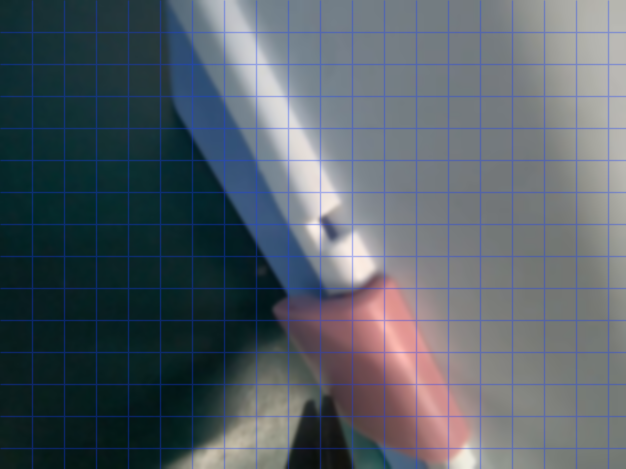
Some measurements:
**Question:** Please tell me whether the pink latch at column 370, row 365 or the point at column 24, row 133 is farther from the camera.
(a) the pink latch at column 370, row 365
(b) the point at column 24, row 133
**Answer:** (b) the point at column 24, row 133

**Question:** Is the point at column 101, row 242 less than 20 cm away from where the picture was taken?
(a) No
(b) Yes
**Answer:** (b) Yes

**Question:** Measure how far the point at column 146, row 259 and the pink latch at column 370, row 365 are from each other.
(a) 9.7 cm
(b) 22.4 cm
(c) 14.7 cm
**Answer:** (a) 9.7 cm

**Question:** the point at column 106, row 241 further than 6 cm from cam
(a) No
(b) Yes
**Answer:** (b) Yes

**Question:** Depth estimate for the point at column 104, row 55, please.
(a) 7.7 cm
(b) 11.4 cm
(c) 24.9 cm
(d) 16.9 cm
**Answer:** (b) 11.4 cm

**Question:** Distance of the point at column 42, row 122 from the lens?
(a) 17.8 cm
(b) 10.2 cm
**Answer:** (b) 10.2 cm

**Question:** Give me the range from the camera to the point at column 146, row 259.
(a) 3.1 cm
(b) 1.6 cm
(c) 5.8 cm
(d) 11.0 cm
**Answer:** (d) 11.0 cm

